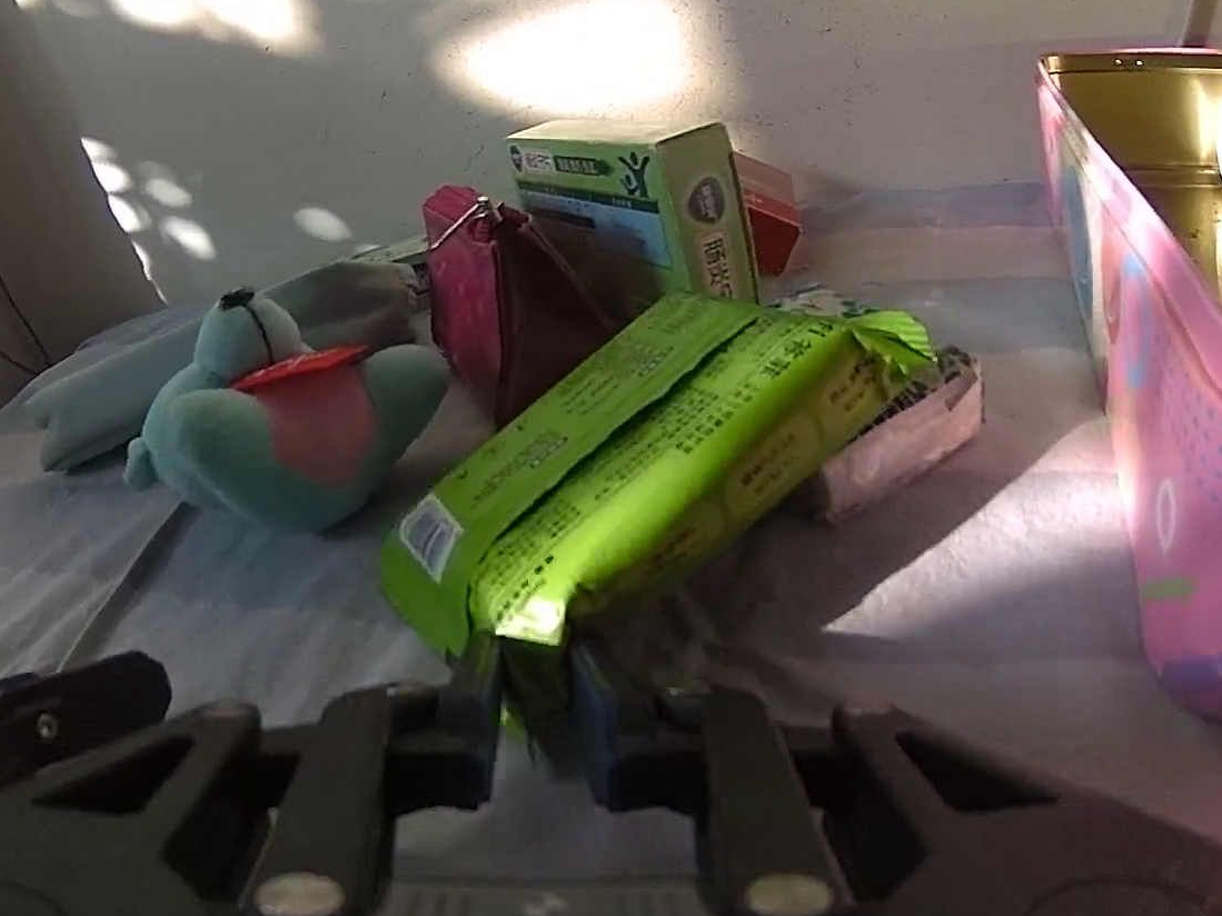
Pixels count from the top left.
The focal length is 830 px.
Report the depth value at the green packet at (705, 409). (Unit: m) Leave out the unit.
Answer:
0.153
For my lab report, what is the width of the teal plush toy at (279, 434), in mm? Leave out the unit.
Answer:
53
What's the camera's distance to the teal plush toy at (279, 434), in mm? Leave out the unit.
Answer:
227
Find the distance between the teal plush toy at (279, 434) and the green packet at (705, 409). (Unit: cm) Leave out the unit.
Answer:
12.9
